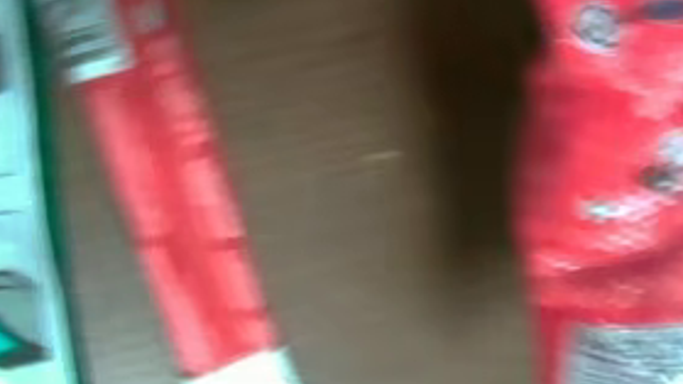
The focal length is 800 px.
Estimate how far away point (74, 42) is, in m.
0.200
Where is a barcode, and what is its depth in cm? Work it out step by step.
Pixel: (77, 13)
Opposite edges: (42, 26), (111, 2)
Size in pixels = √((111 - 42)² + (26 - 2)²) = 73 px
Physical size ≈ 1.8 cm
Depth = focal length × physical size / size in pixels = 800 × 1.8 / 73 = 19.7 cm
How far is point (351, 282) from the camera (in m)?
0.243
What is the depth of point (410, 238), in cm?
24.9
